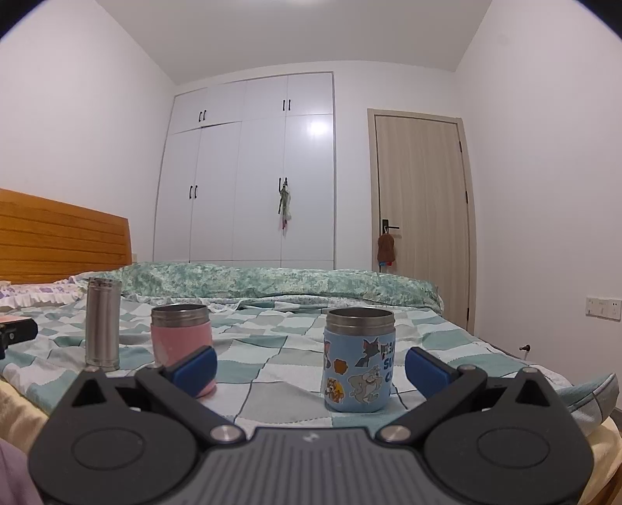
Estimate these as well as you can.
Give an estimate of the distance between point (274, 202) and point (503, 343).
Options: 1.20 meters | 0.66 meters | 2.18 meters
2.18 meters
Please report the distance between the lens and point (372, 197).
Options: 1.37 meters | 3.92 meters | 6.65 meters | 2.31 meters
2.31 meters
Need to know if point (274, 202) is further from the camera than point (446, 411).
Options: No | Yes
Yes
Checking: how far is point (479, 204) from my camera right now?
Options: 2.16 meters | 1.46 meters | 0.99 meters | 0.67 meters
2.16 meters
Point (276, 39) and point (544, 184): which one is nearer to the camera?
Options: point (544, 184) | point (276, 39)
point (544, 184)
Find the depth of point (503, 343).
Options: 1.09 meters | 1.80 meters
1.80 meters
